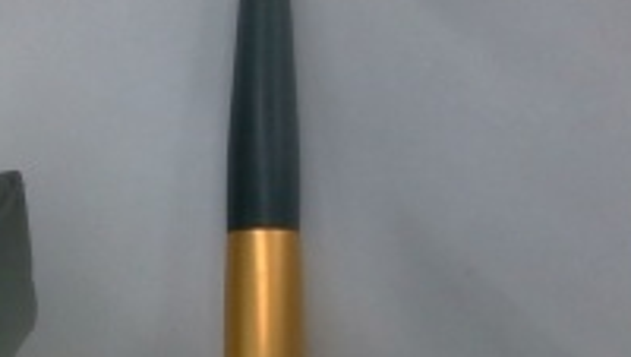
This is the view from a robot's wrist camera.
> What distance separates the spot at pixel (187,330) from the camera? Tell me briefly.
From the viewpoint of this photo, the spot at pixel (187,330) is 0.161 meters away.
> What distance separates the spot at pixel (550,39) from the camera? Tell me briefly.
From the viewpoint of this photo, the spot at pixel (550,39) is 0.172 meters away.
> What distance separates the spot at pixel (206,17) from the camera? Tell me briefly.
From the viewpoint of this photo, the spot at pixel (206,17) is 0.173 meters away.
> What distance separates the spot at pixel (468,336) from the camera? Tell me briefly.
From the viewpoint of this photo, the spot at pixel (468,336) is 0.161 meters away.
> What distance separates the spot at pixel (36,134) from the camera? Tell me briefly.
From the viewpoint of this photo, the spot at pixel (36,134) is 0.168 meters away.
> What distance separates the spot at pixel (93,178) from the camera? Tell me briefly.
From the viewpoint of this photo, the spot at pixel (93,178) is 0.166 meters away.
